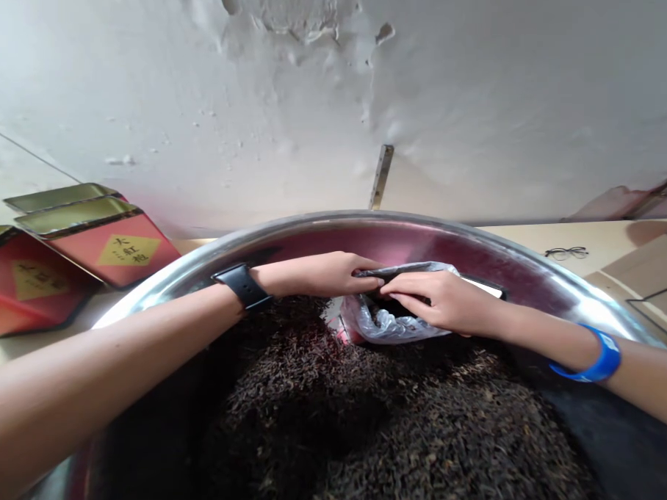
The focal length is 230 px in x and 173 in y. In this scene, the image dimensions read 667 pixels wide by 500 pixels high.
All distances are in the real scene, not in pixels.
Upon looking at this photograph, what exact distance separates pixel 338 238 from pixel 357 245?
0.154 feet

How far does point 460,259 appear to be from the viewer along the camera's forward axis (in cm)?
42.7

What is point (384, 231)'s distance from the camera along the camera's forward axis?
17.11 inches

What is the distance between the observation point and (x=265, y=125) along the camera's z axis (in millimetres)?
469

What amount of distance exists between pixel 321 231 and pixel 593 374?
0.387 metres

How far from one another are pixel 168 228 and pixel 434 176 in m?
0.727

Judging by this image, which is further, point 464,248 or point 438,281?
point 464,248

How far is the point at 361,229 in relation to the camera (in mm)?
427

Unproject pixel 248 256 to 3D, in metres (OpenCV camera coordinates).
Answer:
(-0.132, 0.015, 0.383)

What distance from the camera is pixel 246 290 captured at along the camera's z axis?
0.206 meters

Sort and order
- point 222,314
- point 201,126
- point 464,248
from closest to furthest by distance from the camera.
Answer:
point 222,314 < point 464,248 < point 201,126

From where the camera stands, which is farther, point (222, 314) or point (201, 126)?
point (201, 126)

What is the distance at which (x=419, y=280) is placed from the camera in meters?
0.226

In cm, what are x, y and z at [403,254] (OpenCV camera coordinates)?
(15.0, 1.2, 47.4)

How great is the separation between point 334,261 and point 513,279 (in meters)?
0.327

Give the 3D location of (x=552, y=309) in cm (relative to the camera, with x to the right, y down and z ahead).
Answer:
(33.1, 11.9, 30.7)

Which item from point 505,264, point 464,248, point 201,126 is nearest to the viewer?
point 505,264

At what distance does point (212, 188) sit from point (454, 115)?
1.908 ft

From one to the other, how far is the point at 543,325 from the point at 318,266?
8.71 inches

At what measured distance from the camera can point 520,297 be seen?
350 millimetres

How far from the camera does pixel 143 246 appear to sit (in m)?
0.480

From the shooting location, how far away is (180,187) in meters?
0.569
